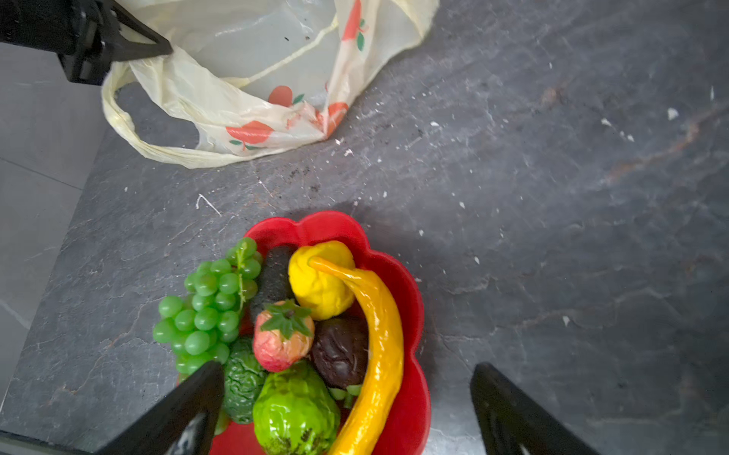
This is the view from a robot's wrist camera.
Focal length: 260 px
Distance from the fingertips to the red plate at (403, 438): 5.7 inches.
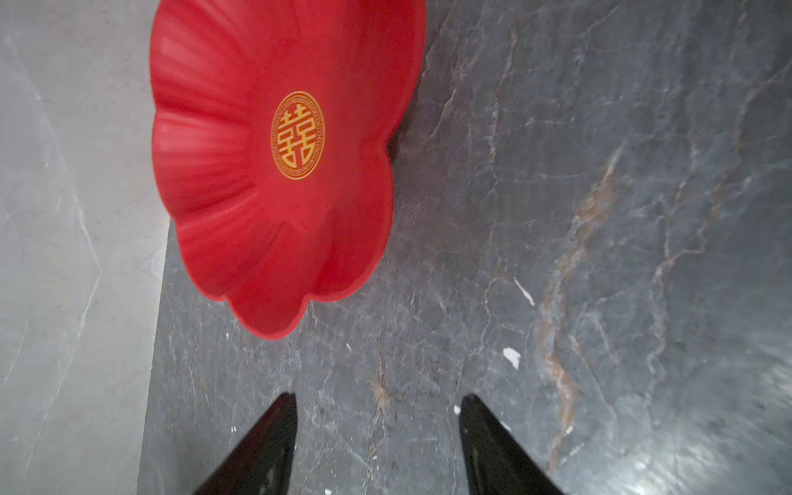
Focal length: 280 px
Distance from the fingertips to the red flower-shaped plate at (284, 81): 8.7 inches.
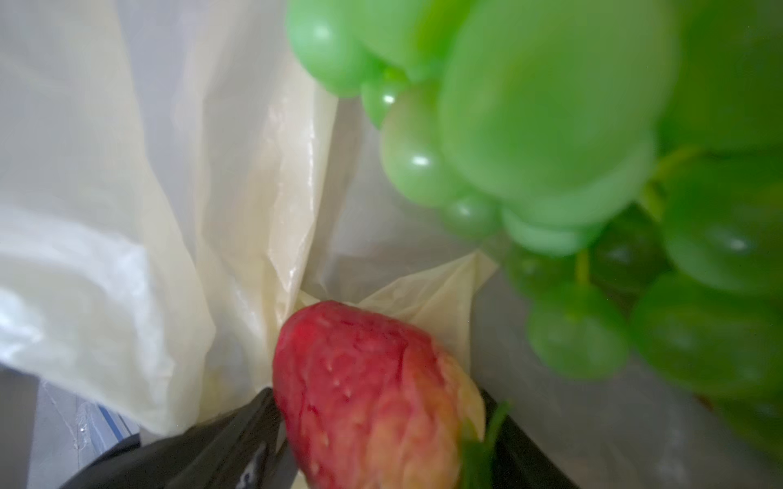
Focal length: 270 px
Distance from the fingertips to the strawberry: 1.2 inches.
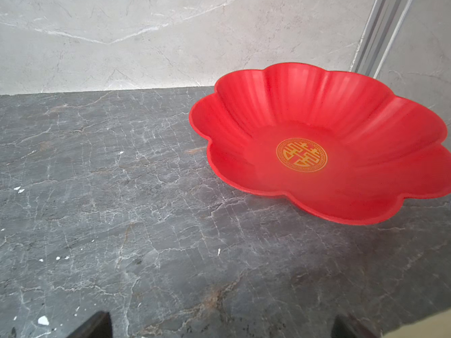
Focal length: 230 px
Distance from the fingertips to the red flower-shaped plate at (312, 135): 10.5 inches.
